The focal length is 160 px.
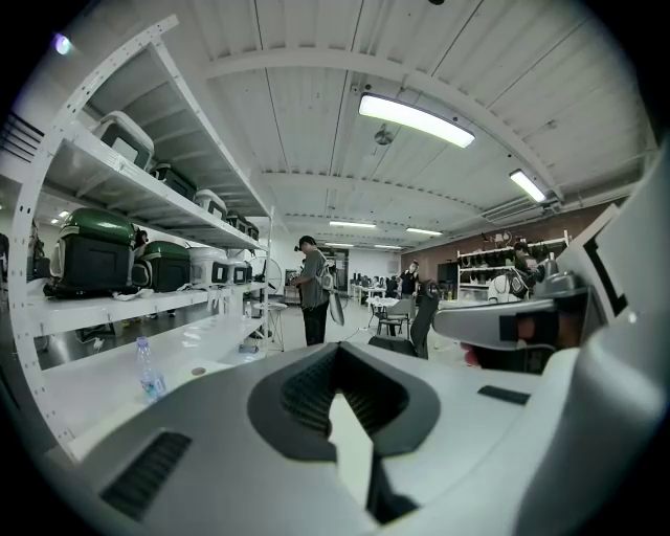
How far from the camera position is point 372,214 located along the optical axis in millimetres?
3917

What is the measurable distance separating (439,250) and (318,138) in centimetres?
502.4

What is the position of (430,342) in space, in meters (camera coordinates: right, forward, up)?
(1.648, 2.354, -1.292)

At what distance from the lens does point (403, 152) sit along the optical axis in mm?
1735

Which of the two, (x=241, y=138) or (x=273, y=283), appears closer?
(x=241, y=138)

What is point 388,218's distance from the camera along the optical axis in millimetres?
4069

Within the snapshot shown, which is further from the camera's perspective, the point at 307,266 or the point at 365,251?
the point at 365,251

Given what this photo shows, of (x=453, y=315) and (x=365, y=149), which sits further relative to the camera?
(x=365, y=149)

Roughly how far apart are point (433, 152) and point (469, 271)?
339.0 cm

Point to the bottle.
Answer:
(148, 372)

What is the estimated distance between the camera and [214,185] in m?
1.009

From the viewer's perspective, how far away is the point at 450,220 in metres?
3.727

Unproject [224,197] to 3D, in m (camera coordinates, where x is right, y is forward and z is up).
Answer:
(-1.019, 1.219, 0.655)

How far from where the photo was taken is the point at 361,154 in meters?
1.879

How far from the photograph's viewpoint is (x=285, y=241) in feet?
14.835

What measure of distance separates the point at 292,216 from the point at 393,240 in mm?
3111

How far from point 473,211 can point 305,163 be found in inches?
146.37

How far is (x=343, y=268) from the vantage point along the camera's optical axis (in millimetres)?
4807
